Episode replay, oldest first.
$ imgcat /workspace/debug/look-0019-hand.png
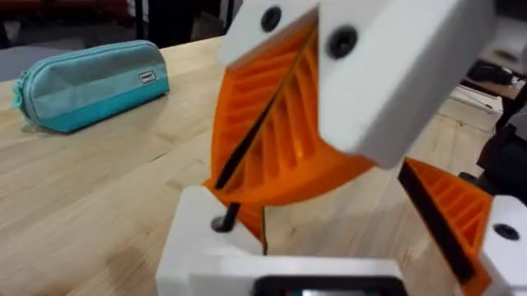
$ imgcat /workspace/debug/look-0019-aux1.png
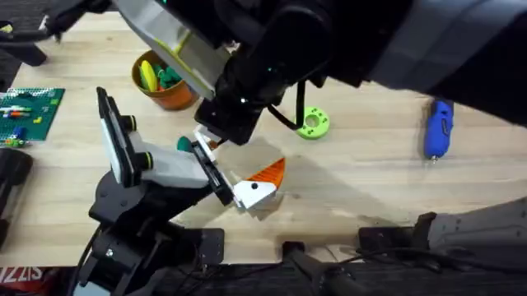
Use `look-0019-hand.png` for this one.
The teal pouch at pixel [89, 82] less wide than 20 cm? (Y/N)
Y
